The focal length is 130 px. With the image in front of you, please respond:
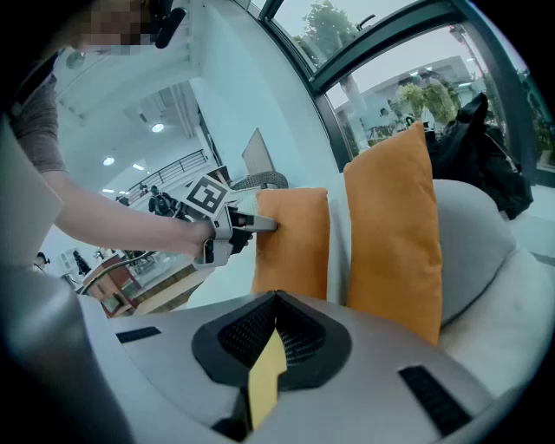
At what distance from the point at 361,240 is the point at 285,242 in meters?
0.142

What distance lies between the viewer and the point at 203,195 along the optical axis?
199mm

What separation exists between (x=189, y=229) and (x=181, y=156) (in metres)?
7.411

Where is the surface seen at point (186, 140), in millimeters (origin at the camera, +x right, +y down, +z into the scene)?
(-4390, -4170, 4966)

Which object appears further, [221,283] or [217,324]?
[221,283]

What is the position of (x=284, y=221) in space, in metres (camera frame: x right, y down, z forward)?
(0.015, -0.008, 0.278)

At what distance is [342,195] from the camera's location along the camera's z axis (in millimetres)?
337

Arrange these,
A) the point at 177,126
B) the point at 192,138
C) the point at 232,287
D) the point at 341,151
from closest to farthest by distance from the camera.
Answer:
the point at 232,287 → the point at 341,151 → the point at 177,126 → the point at 192,138

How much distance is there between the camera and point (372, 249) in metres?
0.180

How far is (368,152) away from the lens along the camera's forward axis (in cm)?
18.9

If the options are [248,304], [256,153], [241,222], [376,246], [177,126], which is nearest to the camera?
[248,304]

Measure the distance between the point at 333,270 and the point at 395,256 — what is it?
0.219 m

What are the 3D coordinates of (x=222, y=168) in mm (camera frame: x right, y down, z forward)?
(-721, -752, 1582)

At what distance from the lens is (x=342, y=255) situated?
1.081ft

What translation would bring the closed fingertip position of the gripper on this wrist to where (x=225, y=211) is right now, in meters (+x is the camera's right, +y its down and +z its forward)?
(-0.082, -0.077, 0.108)

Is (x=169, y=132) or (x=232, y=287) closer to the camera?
(x=232, y=287)

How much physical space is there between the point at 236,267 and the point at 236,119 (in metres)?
1.366

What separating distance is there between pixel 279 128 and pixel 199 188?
67.8 centimetres

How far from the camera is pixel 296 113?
580mm

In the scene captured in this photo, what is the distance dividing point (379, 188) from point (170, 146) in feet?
25.852

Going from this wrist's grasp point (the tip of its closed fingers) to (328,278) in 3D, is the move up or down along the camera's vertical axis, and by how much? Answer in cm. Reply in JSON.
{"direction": "down", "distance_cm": 9.9}

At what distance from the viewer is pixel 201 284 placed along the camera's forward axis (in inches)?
15.89

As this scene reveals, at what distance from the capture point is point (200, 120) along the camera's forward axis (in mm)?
4382

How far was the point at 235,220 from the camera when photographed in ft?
0.801

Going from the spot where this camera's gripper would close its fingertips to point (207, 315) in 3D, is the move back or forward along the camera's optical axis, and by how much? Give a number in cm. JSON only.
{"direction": "back", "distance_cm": 4.6}

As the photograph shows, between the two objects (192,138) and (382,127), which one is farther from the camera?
(192,138)

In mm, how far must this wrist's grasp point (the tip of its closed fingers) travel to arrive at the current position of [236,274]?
339
